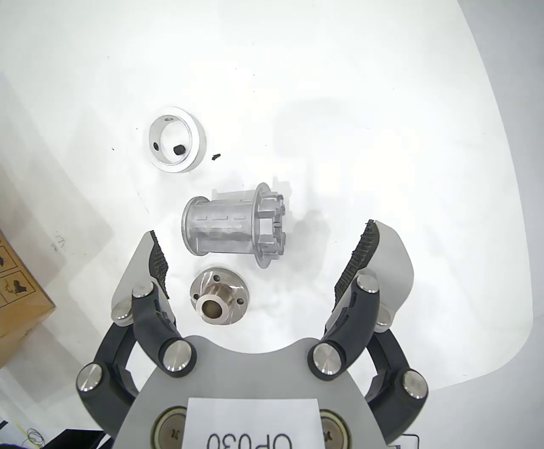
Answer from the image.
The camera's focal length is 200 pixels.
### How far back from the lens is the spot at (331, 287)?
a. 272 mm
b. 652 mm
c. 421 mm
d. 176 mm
d

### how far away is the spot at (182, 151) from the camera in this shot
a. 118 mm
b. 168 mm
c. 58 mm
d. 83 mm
b

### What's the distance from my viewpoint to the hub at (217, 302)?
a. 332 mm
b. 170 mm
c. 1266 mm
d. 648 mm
b

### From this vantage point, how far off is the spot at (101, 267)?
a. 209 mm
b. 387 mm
a

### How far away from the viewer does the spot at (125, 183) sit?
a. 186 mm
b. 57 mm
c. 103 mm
a

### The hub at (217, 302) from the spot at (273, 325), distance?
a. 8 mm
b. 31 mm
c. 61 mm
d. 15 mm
c

